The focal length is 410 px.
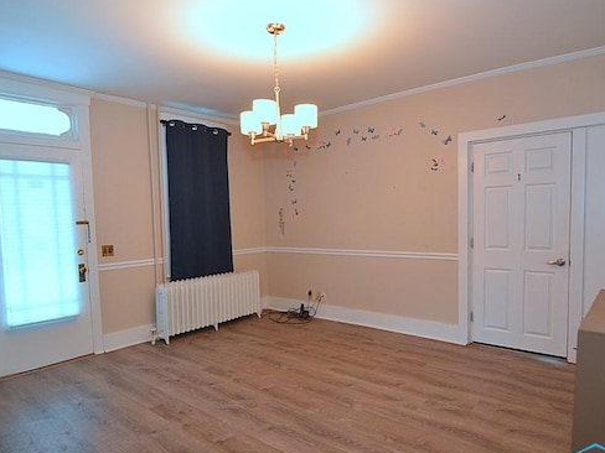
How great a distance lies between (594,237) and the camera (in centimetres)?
344

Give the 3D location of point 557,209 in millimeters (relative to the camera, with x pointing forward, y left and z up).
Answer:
(3610, -2280, 148)

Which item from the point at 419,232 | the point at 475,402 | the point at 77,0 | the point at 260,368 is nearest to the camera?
the point at 77,0

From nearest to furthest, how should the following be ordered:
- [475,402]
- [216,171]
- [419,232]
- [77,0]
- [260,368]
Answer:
1. [77,0]
2. [475,402]
3. [260,368]
4. [419,232]
5. [216,171]

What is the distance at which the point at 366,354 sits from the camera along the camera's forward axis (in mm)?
3939

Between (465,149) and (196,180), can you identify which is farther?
(196,180)

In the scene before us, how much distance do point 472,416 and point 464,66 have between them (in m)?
2.91

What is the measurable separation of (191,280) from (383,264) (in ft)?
7.52

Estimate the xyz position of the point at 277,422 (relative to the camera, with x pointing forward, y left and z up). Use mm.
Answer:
(2698, 171, -1328)

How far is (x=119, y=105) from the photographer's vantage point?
14.4 feet

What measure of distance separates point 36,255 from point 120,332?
1.18 metres

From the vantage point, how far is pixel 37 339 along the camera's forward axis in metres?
3.79

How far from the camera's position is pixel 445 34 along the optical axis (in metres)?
2.97

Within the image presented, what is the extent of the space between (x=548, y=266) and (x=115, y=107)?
4.59 meters

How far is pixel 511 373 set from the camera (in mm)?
3384

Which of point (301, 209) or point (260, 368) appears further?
point (301, 209)

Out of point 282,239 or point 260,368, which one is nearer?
point 260,368

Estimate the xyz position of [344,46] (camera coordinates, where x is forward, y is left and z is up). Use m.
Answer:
(3.17, -0.32, 1.39)

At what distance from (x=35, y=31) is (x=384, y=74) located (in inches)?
110

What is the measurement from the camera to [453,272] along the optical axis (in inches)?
165

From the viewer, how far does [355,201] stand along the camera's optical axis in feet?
16.3

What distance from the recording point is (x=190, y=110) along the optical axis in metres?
5.01

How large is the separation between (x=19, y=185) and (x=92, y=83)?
1.15m
